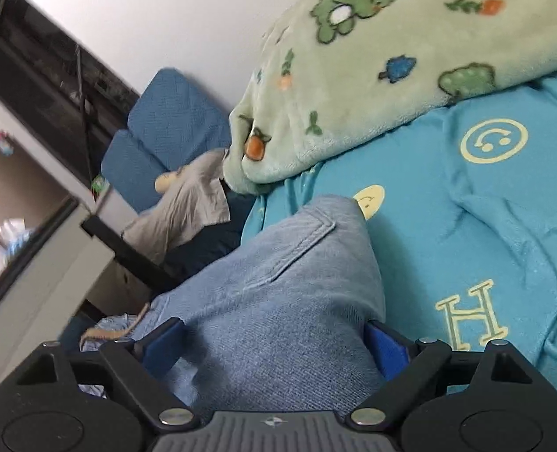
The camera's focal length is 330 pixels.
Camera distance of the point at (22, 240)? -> 657 millimetres, roughly.
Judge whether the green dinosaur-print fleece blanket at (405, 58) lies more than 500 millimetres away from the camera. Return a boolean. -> false
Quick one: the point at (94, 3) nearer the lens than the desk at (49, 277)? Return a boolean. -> false
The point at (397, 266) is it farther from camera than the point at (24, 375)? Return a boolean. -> true
